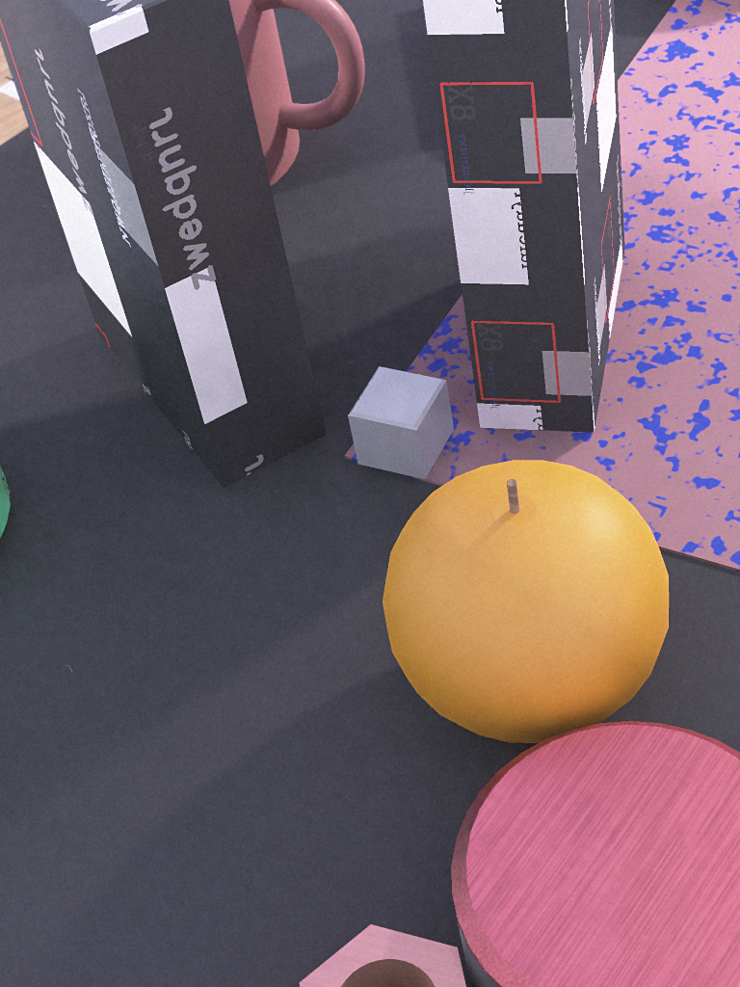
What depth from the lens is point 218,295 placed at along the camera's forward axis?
0.504 meters

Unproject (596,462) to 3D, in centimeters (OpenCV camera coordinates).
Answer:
(7.1, -1.0, 53.5)

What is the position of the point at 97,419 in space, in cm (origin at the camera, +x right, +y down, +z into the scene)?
(-9.4, -2.5, 58.5)

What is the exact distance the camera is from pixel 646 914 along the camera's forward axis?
1.269 ft

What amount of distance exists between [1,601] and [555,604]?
0.197 meters

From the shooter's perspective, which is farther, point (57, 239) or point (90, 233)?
point (57, 239)

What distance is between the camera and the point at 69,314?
2.060 feet

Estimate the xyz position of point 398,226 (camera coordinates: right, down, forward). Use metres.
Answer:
(0.011, -0.100, 0.637)

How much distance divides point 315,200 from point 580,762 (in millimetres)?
307

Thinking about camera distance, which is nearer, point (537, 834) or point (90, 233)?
point (537, 834)

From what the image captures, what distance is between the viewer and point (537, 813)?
409mm

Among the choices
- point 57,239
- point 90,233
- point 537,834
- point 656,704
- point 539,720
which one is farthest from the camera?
point 57,239

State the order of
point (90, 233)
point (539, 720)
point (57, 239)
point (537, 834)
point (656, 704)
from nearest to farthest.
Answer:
point (537, 834) < point (539, 720) < point (656, 704) < point (90, 233) < point (57, 239)

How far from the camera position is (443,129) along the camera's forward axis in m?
0.471

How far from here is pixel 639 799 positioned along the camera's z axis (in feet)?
1.338

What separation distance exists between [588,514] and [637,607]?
0.027 meters

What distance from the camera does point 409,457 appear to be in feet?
1.754

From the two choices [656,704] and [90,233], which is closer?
[656,704]

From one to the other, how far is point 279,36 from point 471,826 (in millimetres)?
441

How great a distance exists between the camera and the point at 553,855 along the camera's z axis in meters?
0.401

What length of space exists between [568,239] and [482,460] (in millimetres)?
85

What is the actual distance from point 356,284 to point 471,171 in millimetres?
142

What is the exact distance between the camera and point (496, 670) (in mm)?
423
